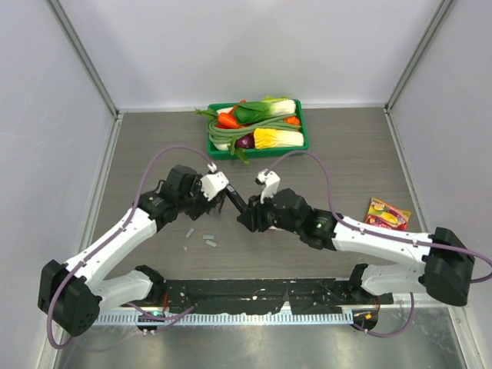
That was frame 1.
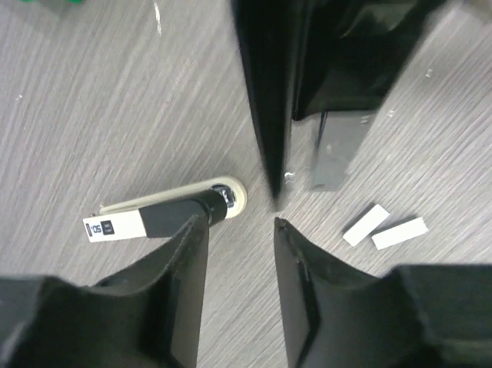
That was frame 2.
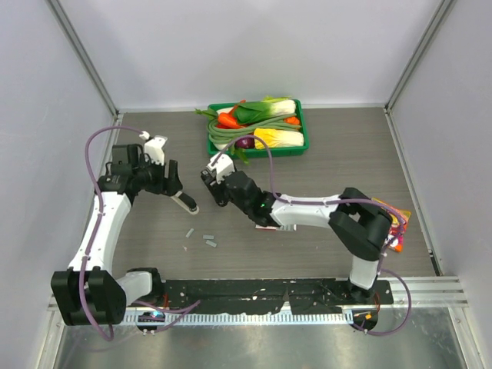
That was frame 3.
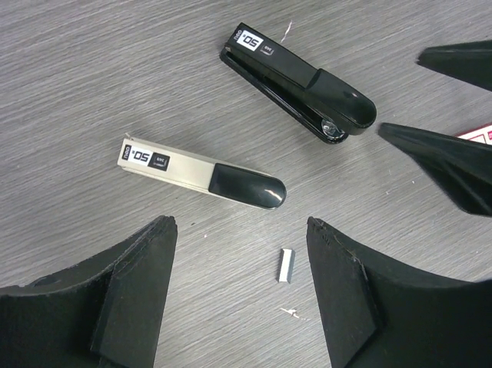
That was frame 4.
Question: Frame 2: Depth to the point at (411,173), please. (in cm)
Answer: 22.1 centimeters

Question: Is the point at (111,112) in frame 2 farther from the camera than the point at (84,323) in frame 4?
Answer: Yes

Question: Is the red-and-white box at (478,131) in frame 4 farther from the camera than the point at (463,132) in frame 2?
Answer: Yes

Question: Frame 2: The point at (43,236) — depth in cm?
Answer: 33.9 centimeters

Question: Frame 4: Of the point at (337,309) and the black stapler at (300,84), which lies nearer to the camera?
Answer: The point at (337,309)

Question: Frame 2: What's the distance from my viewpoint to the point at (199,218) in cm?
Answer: 14.0 centimeters

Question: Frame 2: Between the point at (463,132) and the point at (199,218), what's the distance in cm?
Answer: 19.1 centimeters

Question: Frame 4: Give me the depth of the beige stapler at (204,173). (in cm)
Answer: 24.9 centimeters

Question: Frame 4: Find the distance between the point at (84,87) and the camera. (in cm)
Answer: 27.3 centimeters

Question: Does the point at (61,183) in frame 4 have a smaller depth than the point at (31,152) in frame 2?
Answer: Yes

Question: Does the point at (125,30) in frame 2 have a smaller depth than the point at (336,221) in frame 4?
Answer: Yes

